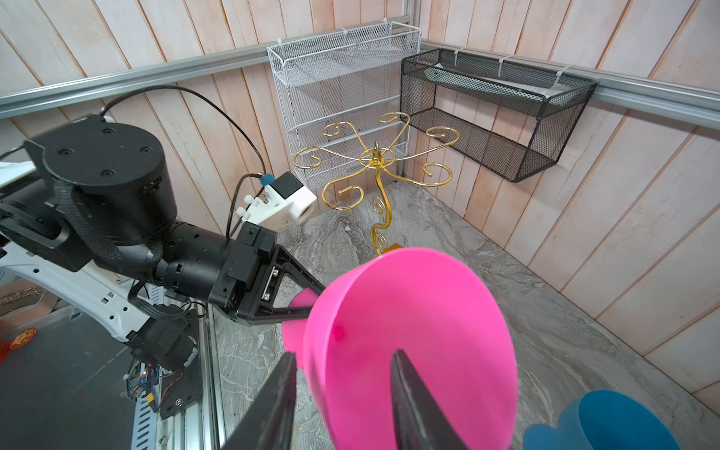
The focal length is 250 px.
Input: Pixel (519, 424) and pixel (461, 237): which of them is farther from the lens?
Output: pixel (461, 237)
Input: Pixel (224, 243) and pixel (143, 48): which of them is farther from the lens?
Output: pixel (143, 48)
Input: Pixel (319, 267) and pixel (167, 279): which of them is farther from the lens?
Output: pixel (319, 267)
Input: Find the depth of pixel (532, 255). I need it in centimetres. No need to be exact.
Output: 60
